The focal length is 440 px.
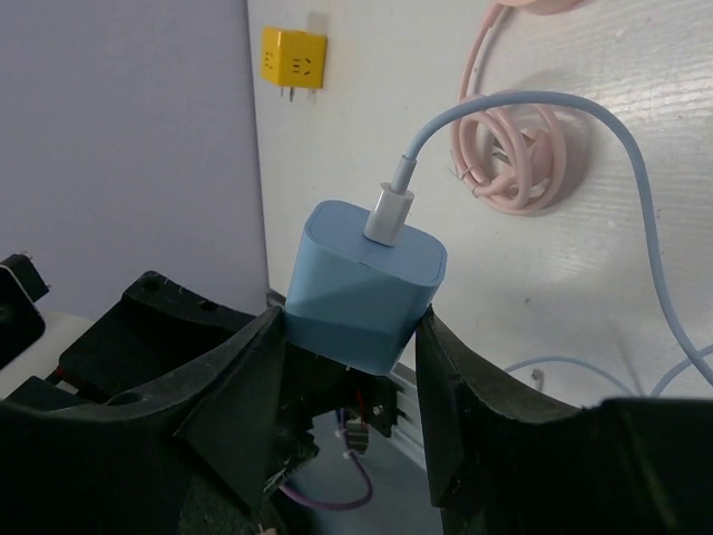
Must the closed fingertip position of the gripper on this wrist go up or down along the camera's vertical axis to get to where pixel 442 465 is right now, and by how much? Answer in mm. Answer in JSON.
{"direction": "down", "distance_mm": 22}

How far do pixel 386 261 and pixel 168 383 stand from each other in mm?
63

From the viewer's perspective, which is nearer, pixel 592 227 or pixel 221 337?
pixel 221 337

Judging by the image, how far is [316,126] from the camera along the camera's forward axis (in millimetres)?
561

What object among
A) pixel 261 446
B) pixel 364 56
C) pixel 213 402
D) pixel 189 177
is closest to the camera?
pixel 213 402

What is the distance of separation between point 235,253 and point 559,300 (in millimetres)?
592

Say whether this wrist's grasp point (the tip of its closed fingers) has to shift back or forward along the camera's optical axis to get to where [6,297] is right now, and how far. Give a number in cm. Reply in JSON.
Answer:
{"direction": "forward", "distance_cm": 4.1}

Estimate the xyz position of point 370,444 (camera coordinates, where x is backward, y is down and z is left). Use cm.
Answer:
(-56.1, 23.0, -0.7)

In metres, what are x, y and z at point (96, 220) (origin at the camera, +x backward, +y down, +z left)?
(-0.646, -0.067, 0.400)

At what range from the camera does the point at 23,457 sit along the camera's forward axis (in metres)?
0.04

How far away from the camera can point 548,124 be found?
0.27 m

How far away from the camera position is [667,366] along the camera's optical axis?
9.75 inches

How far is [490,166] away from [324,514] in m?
0.66

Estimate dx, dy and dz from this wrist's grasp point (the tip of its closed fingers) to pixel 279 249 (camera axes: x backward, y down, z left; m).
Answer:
(-0.590, -0.046, 0.140)

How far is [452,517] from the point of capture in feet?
0.27

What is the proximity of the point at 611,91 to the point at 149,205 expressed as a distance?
0.65 m

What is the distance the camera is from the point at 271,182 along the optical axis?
0.73 meters

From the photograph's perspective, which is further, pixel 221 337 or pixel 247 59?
pixel 247 59

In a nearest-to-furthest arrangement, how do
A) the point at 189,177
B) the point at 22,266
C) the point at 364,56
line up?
the point at 22,266 → the point at 364,56 → the point at 189,177

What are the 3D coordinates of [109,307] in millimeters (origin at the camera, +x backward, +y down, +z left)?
(-671, 65, 395)

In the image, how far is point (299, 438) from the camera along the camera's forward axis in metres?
0.15

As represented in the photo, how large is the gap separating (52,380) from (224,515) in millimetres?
147

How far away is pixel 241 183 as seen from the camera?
754 millimetres

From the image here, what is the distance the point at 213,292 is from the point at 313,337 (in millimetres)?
668

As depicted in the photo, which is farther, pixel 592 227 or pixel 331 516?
pixel 331 516

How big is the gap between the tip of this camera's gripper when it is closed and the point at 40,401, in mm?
123

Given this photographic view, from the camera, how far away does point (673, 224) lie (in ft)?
0.77
